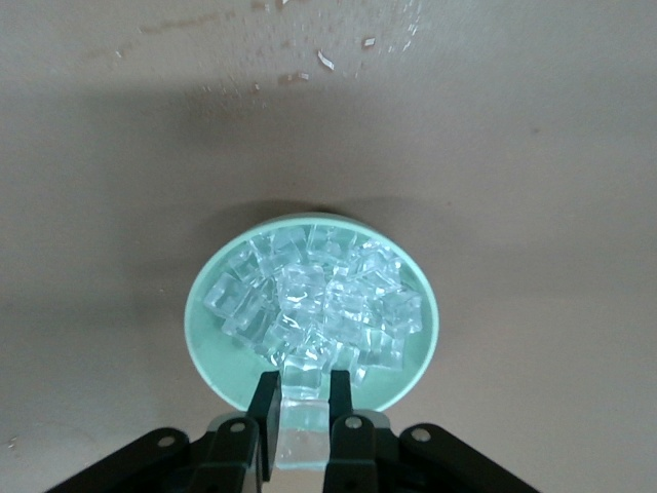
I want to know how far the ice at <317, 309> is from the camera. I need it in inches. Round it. 9
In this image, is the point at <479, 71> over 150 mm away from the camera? yes
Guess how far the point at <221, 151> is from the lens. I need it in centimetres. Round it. 22
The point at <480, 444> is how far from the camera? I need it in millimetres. 321
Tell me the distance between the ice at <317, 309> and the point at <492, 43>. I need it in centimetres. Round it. 17
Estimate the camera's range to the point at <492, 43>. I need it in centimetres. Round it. 20
